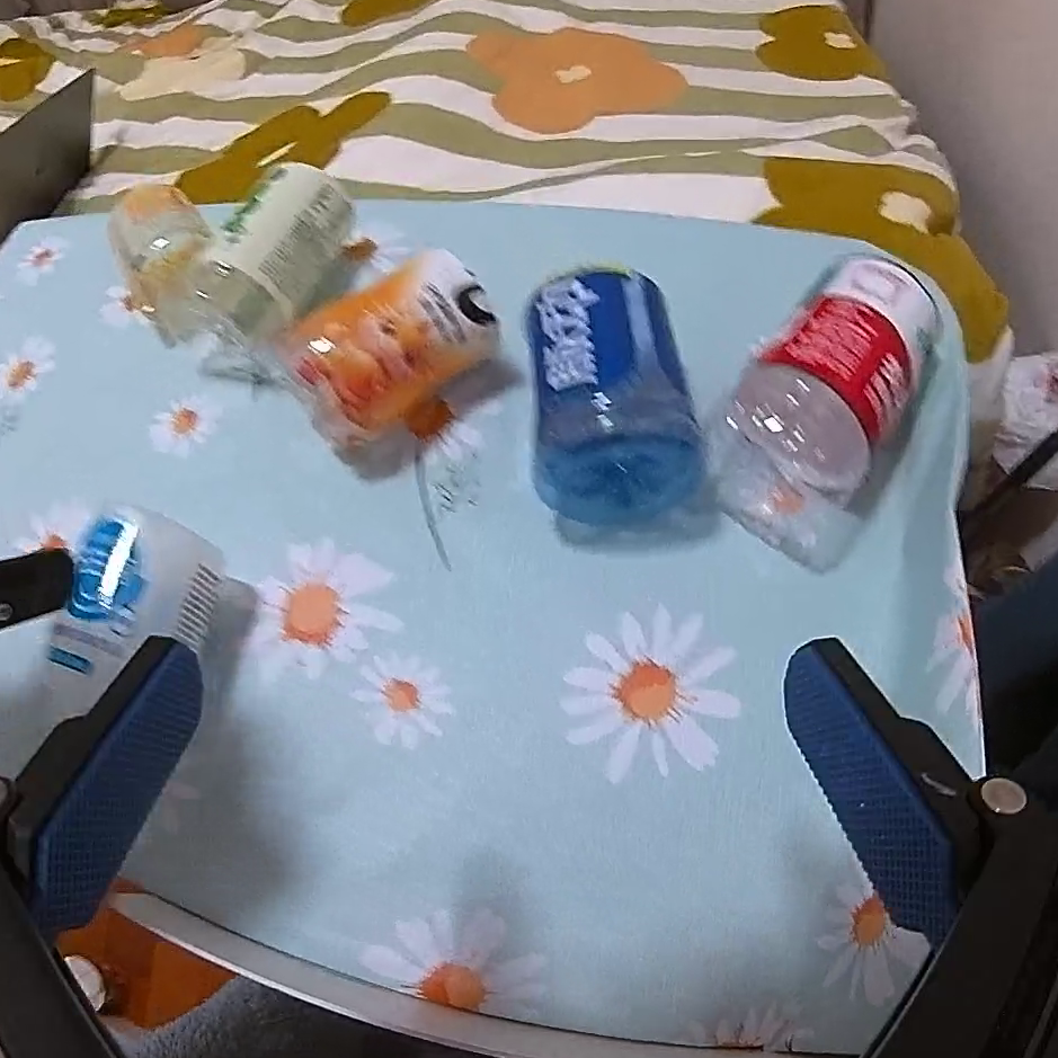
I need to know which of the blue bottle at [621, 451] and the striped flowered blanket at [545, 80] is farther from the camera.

The striped flowered blanket

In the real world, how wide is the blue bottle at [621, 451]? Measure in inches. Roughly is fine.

2 inches

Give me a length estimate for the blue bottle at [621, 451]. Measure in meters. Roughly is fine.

0.10 meters

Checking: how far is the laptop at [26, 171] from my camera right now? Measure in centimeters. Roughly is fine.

77 centimeters

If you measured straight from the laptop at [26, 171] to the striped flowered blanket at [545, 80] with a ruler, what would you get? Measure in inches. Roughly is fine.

29 inches

